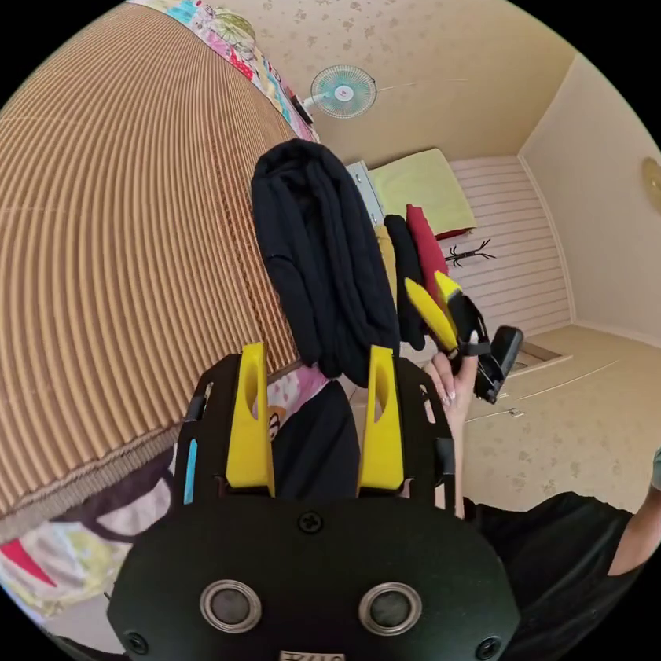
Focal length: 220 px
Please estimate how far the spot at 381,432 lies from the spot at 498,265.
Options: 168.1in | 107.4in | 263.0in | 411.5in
107.4in
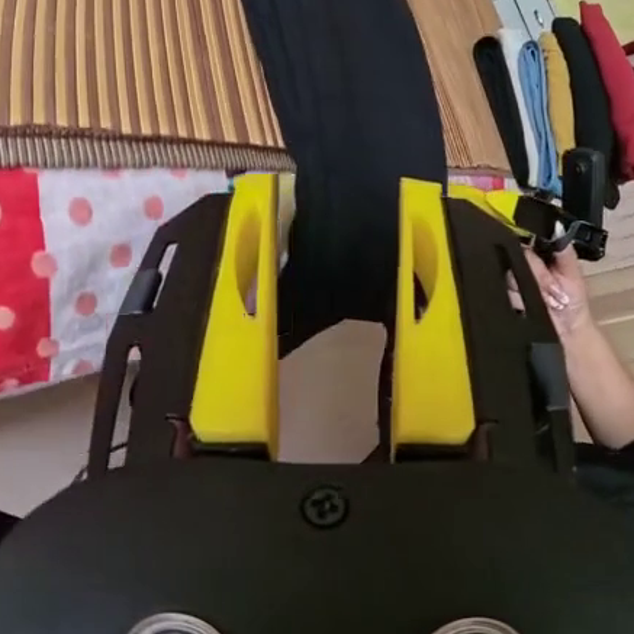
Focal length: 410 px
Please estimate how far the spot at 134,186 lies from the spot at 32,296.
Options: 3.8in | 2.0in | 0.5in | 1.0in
2.0in
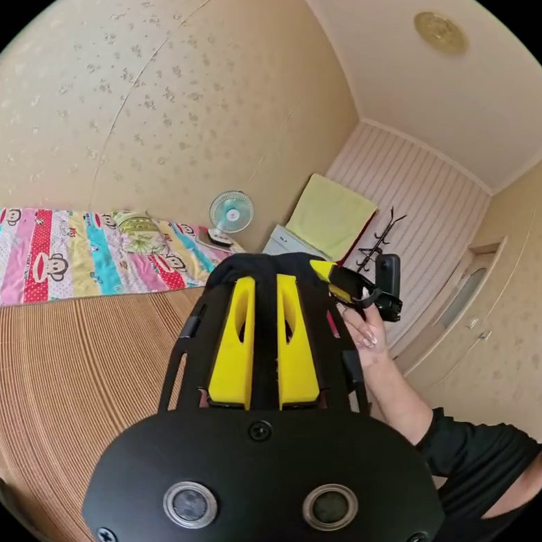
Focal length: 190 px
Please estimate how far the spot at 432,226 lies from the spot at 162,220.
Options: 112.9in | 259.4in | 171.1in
112.9in
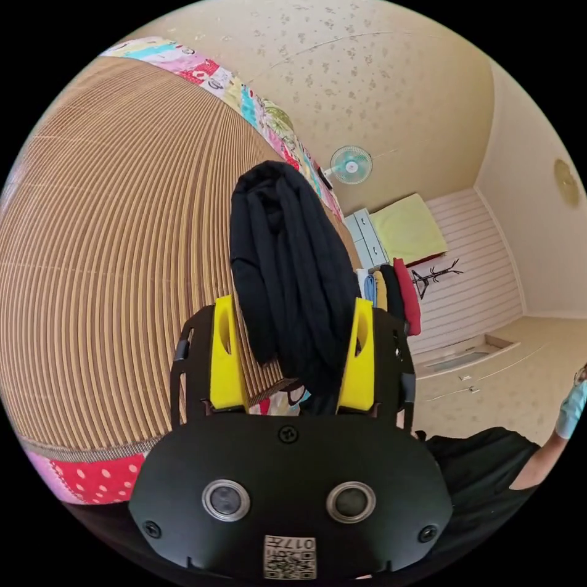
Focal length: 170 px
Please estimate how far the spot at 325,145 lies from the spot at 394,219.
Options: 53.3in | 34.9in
53.3in
